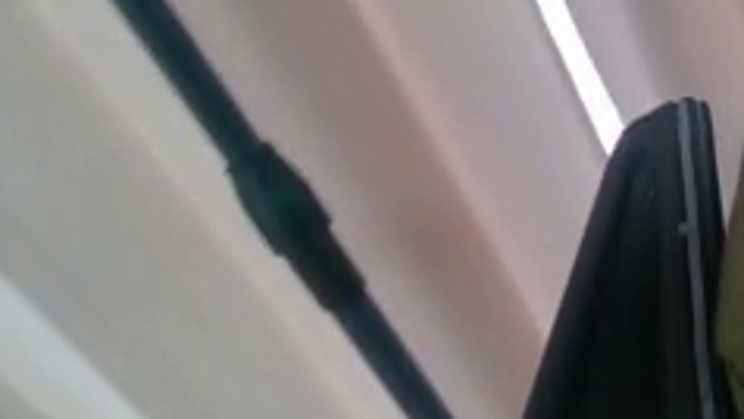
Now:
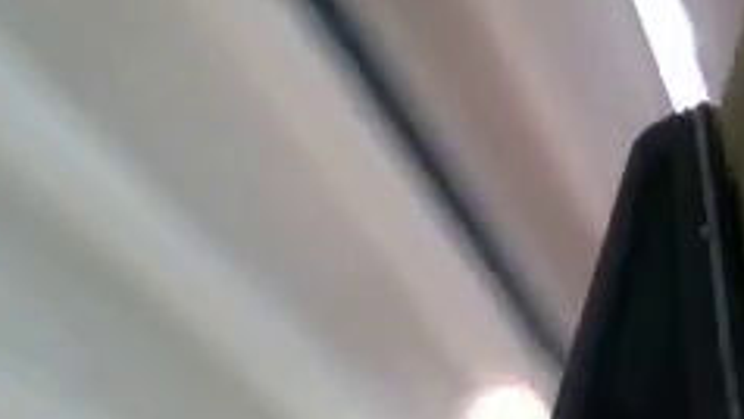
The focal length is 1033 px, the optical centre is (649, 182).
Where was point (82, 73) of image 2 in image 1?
[136, 360]
